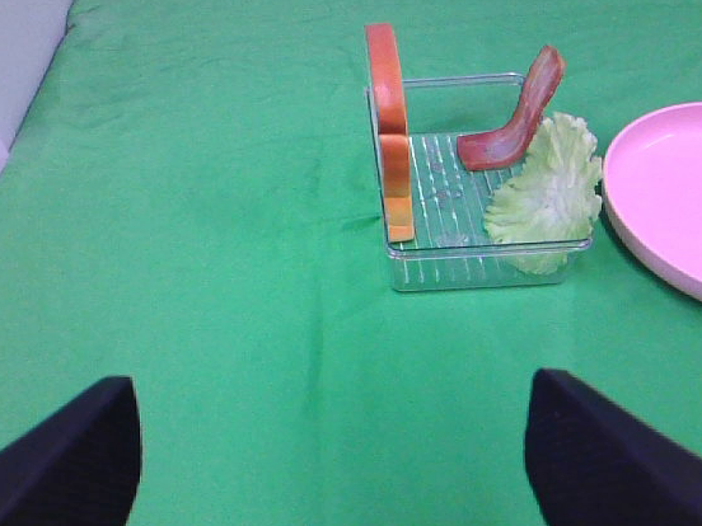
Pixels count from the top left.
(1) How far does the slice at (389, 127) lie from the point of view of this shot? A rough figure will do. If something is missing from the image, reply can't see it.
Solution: approx. 398 mm
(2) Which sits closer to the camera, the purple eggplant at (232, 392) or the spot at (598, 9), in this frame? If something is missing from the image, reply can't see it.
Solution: can't see it
